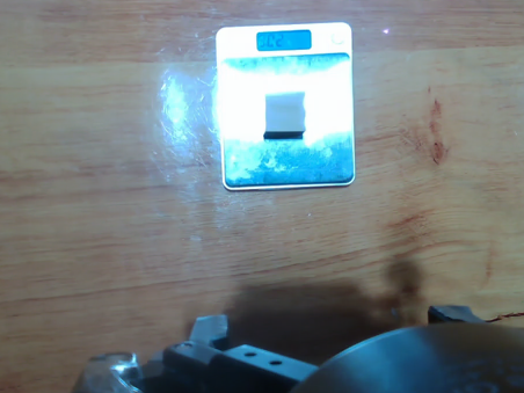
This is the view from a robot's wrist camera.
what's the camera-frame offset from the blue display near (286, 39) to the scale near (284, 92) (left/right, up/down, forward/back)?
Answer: Left 0.002 m, down 0.041 m, back 0.004 m.
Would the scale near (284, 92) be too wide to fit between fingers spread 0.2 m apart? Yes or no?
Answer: No.
